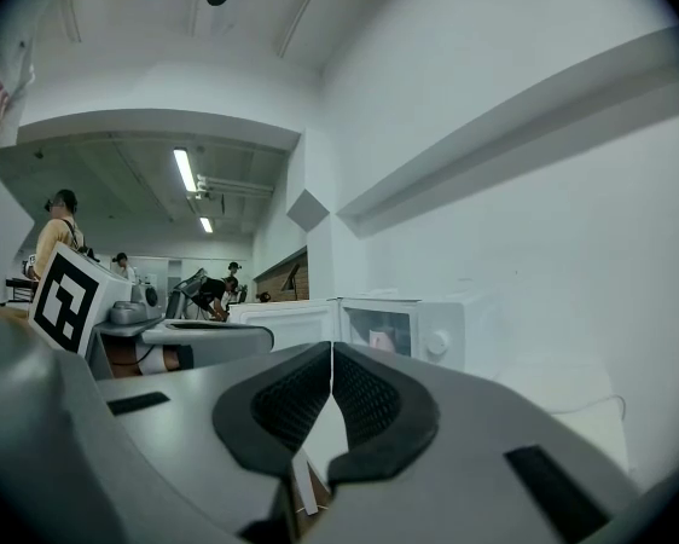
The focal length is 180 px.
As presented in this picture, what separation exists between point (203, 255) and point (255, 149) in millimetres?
4160

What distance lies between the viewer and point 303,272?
78.30 inches

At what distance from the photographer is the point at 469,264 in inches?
22.22

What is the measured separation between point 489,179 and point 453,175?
0.14m

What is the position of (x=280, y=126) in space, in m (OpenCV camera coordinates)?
(-0.406, -0.997, 0.997)

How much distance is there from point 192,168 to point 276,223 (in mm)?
1756

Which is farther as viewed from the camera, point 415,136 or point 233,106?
point 233,106

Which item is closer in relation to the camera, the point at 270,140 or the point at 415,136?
the point at 415,136

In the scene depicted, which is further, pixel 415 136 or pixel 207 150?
pixel 207 150

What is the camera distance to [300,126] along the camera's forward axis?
1.07m

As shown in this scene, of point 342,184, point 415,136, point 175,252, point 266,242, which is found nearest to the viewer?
point 415,136

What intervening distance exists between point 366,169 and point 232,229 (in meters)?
5.58

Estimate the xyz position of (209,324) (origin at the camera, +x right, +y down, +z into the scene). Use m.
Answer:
(-0.109, 0.046, 0.134)

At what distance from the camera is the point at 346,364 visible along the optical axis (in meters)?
0.10

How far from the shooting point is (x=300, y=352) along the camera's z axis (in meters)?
0.10

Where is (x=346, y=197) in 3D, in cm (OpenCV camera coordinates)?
(3.7, -40.0, 93.0)

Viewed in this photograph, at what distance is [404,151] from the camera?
1.893 feet

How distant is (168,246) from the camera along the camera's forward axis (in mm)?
4337

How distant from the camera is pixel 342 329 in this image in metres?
0.63

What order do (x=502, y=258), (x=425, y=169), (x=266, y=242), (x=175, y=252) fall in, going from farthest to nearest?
1. (x=175, y=252)
2. (x=266, y=242)
3. (x=425, y=169)
4. (x=502, y=258)

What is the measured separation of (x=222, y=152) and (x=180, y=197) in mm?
2197

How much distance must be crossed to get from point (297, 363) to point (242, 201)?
14.661ft

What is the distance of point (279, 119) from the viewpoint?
39.15 inches
